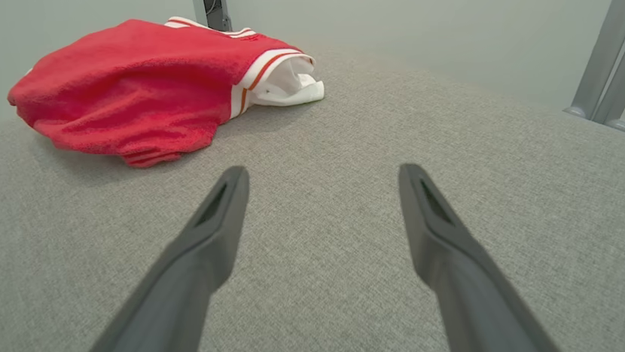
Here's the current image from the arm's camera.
I need the actual distance from the garment at x=136, y=81 to the spot at x=417, y=305, not the on-screen one.
0.254 m
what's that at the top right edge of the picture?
a grey metal post
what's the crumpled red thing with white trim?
a piece of clothing
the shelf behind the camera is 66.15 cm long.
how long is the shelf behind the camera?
the shelf is 66.15 cm long.
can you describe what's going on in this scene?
a crumpled red and white garment lies on a plain grey surface toward the upper left. two dark gripper fingers reach in from the bottom, with nothing between them but the bare surface. there's a pale wall or panel and some metal posts in the background.
Which is nearer in depth, the garment at x=136, y=81 or the spot at x=417, y=305?
the spot at x=417, y=305
